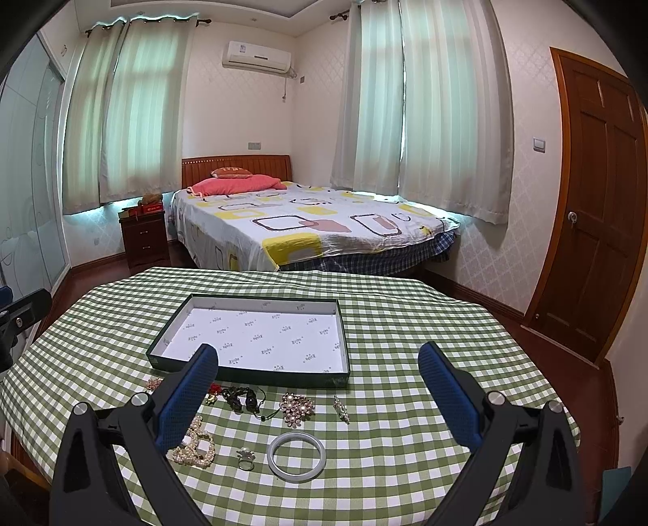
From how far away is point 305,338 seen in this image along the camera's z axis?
44.9 centimetres

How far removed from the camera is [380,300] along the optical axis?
1.883 feet

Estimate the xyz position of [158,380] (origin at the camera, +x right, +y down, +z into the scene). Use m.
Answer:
(-0.249, 0.164, 0.313)

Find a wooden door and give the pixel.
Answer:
(600, 194)

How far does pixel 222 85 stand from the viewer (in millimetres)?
2008

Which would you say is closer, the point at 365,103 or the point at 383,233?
the point at 383,233

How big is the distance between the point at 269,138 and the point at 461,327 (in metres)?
2.98

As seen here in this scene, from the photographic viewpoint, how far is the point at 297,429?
276mm

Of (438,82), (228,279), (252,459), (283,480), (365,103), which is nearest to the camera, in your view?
(283,480)

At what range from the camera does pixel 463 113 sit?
3.784 ft

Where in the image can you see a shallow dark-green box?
[340, 342]

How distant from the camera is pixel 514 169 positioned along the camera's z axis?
1083mm

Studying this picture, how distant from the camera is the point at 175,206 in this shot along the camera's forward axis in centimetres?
195.6

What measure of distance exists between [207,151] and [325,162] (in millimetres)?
1299

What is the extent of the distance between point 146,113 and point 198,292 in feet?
7.77

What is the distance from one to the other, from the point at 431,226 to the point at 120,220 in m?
2.44

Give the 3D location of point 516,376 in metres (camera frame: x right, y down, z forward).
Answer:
(0.382, 0.186, 0.329)

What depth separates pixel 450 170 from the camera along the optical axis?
1.37 metres

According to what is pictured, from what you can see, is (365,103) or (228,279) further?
(365,103)
